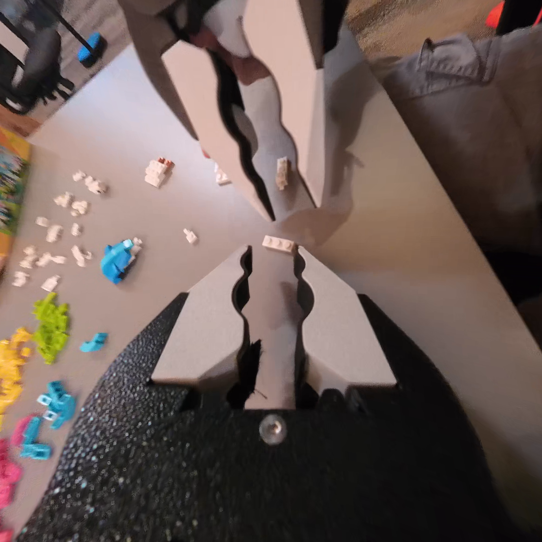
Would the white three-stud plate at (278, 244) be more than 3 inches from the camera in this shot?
Yes
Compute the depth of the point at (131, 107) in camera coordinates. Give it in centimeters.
I'd estimate 32.1 centimeters.
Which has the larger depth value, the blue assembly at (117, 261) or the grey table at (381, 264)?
That would be the blue assembly.
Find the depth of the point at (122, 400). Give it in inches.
Somewhere near 2.3 inches.
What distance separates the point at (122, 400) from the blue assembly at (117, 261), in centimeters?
20.3 centimeters
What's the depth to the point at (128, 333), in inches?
8.2 inches.
